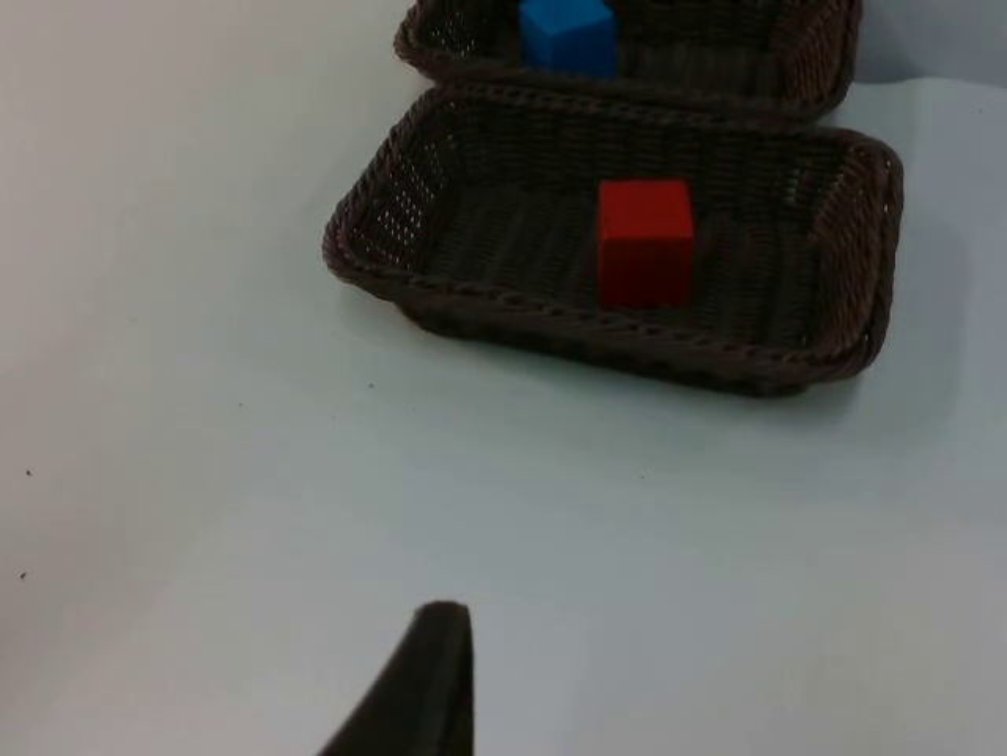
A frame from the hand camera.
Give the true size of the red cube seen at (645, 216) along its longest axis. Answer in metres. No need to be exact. ~0.07 m
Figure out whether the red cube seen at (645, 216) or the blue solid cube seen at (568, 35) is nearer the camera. the red cube
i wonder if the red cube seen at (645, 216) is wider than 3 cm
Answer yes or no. yes
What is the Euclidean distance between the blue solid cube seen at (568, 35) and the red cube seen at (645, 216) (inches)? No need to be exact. ~7 in
